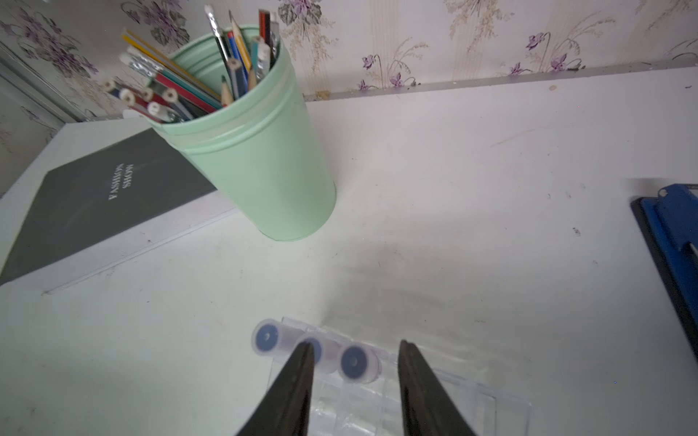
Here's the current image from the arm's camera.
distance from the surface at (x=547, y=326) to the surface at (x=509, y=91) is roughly 28.4 cm
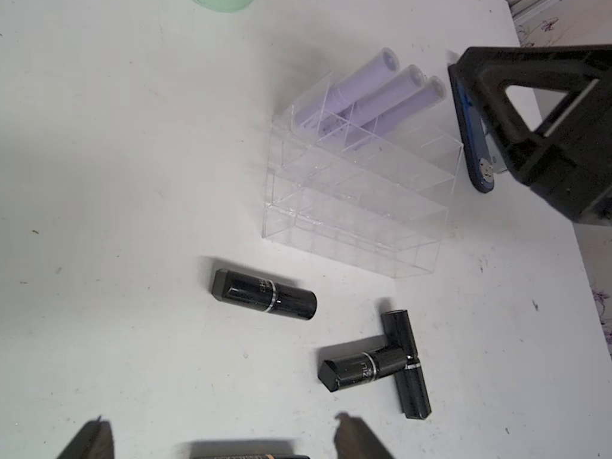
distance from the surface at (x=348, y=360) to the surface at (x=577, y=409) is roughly 38.0 cm
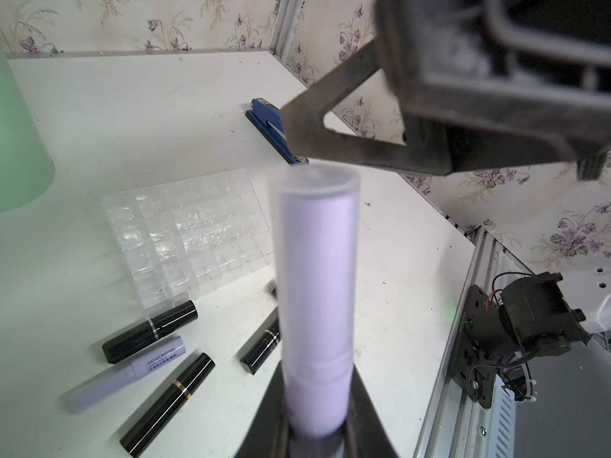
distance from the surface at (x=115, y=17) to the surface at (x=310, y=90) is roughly 58.3 cm
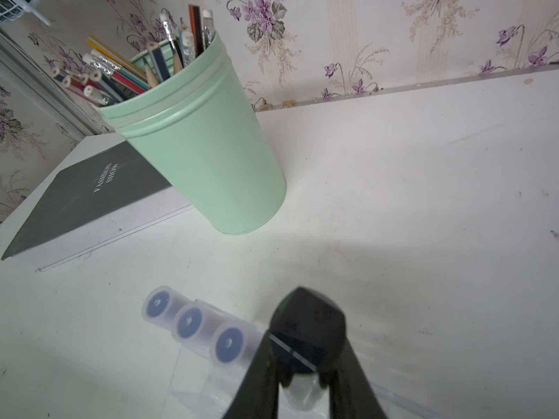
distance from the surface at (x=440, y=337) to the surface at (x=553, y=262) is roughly 10.1 cm
